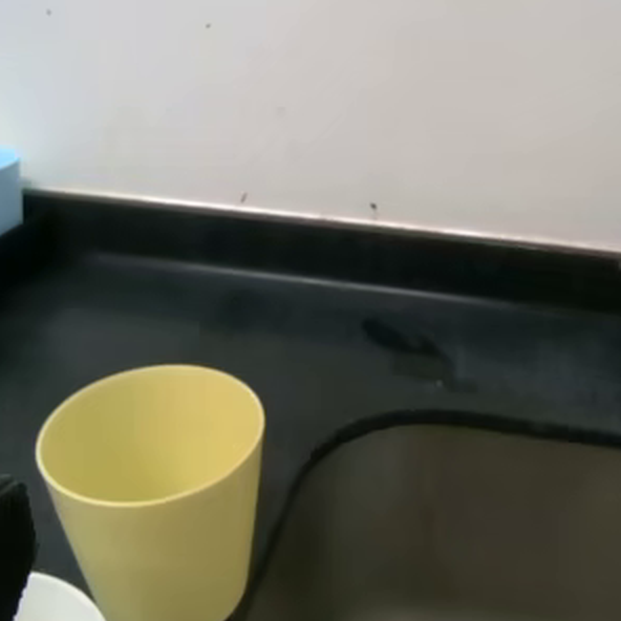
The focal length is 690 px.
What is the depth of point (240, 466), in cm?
22.7
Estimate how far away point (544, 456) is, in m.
0.380
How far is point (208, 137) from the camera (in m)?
0.504
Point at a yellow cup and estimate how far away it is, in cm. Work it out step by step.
Position in the image: (150, 441)
Endpoints: (124, 373), (223, 620)
Apparent span = √((223 - 124)² + (620 - 373)²) = 266 px
True span ≈ 10.1 cm
Distance = focal length × true span / apparent span = 690 × 10.1 / 266 = 26.2 cm
